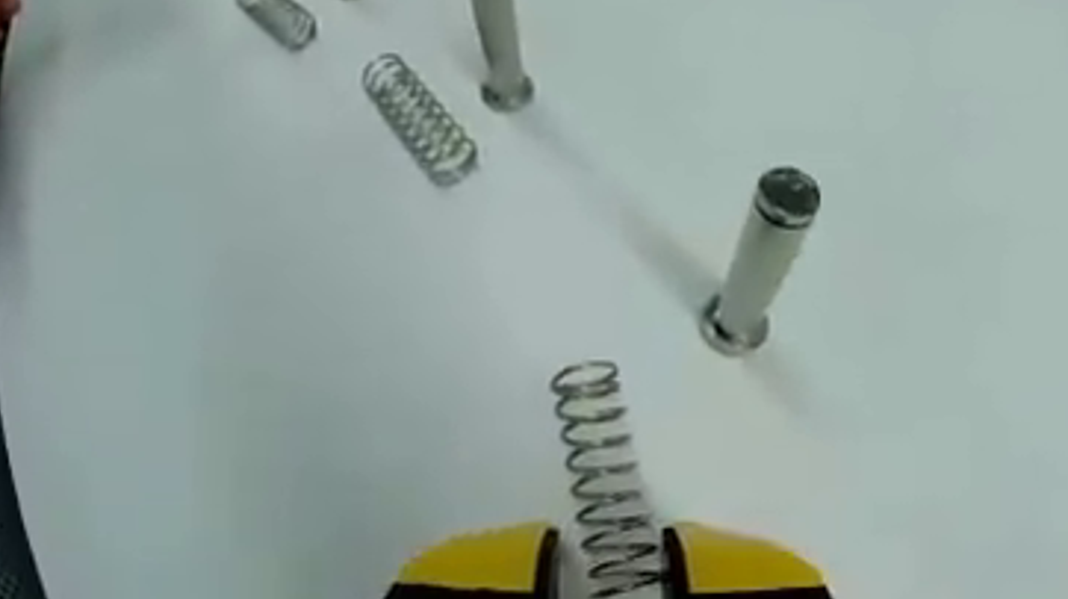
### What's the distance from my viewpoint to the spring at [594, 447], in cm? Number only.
14

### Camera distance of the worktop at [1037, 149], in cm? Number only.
19

